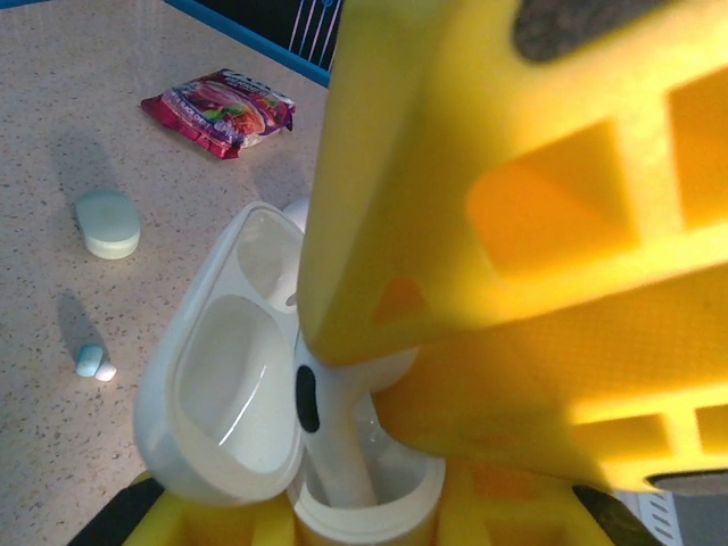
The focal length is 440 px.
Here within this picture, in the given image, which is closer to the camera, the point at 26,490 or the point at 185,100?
the point at 26,490

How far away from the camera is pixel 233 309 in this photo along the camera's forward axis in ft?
0.230

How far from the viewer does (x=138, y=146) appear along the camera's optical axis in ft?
1.429

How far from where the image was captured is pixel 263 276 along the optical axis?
3.16 inches

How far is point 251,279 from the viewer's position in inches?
3.03

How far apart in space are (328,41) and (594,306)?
748mm

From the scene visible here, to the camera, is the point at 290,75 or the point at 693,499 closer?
the point at 693,499

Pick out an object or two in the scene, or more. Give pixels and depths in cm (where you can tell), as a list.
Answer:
- white charging case [216, 387]
- pale blue oval case [108, 223]: 33.2 cm
- pink snack packet [220, 108]: 45.3 cm
- loose bud [91, 362]: 27.4 cm

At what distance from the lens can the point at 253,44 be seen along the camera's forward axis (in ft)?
2.303

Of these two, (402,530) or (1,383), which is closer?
(402,530)

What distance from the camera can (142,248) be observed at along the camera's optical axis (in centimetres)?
35.9

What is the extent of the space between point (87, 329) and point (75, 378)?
37mm

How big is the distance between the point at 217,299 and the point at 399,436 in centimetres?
3.3

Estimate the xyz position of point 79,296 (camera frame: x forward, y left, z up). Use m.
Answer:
(0.313, 0.203, -0.017)

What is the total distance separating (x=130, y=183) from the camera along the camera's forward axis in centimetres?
40.0

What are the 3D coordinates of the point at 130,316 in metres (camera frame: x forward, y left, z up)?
(0.317, 0.168, -0.032)

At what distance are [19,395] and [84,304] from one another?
0.072 meters

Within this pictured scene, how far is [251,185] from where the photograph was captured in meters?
0.458
